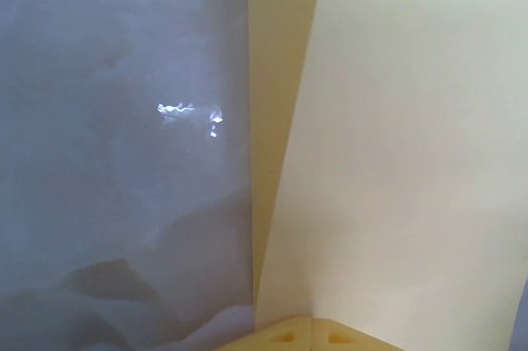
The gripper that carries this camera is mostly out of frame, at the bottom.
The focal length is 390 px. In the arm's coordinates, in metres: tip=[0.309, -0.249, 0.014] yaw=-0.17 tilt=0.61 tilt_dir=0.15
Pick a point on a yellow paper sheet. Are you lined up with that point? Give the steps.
Yellow paper sheet: pixel (456, 71)
Going straight down, the gripper lands at: (309, 334)
Offset right in the image ≈ 0.040 m
Offset up in the image ≈ 0.062 m
Image right, in the arm's axes = (cos(yaw), sin(yaw)) = (cos(-0.17), sin(-0.17)) = (0.986, -0.169)
Image up, in the arm's axes = (-sin(yaw), cos(yaw)) = (0.169, 0.986)
Move = offset right · image right + offset up · image up = 0.040 · (0.986, -0.169) + 0.062 · (0.169, 0.986) = (0.050, 0.054) m
New position = tip + move = (0.309, -0.249) + (0.050, 0.054) = (0.359, -0.195) m
Distance to move = √(0.050² + 0.054²) = 0.074 m
Lined up (within 0.02 m)? 0.074 ≥ 0.02, so no
